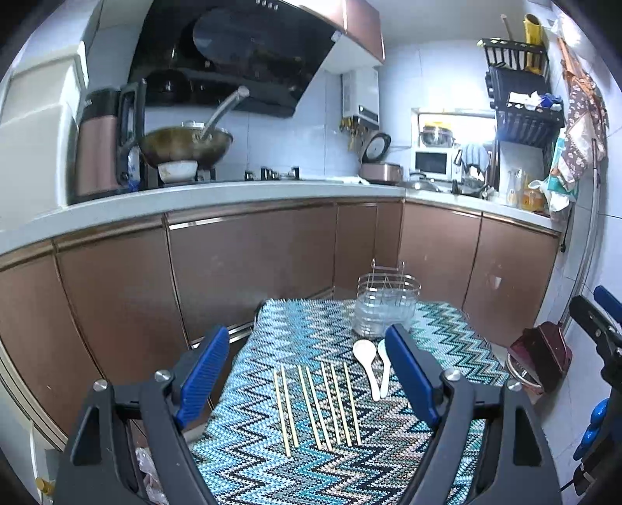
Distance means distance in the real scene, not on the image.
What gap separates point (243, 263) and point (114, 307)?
1.120ft

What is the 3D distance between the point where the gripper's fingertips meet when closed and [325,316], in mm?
503

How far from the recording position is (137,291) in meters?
0.406

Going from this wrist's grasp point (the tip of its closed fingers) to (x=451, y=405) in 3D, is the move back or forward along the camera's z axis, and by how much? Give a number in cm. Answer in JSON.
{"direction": "back", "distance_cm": 7.1}

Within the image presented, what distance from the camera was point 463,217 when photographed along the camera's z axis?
99.0 cm

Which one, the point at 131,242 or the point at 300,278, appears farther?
the point at 300,278

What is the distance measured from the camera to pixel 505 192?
45.19 inches

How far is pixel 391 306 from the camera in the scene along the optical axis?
0.494 meters

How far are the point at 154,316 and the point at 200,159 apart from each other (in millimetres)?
469

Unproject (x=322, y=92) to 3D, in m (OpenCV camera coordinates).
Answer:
(0.094, -1.134, 1.309)

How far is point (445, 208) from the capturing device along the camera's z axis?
1.050 m

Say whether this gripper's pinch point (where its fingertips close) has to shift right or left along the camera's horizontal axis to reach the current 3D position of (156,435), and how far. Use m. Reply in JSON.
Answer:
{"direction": "left", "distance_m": 0.045}

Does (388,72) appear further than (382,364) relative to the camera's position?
Yes

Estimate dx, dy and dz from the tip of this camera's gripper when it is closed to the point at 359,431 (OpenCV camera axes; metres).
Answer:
(0.080, 0.228, 0.164)

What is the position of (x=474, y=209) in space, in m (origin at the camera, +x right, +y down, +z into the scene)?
(0.810, -0.255, 0.937)

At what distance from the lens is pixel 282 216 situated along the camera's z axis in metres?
0.648

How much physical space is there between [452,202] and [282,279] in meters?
0.926

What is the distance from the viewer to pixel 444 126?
4.370ft

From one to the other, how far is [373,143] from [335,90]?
0.494 metres

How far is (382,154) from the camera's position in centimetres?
168.8

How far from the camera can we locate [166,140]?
517mm

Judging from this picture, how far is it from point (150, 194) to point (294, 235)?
1.386 ft

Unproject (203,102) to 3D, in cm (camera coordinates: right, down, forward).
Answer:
(-45.4, -69.2, 79.4)

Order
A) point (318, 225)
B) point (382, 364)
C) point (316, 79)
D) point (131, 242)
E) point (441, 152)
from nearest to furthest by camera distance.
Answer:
point (131, 242) < point (382, 364) < point (318, 225) < point (316, 79) < point (441, 152)

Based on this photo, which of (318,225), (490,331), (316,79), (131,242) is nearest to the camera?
(131,242)

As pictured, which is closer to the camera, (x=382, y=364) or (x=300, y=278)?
(x=382, y=364)

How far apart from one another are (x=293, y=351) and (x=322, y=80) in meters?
1.637
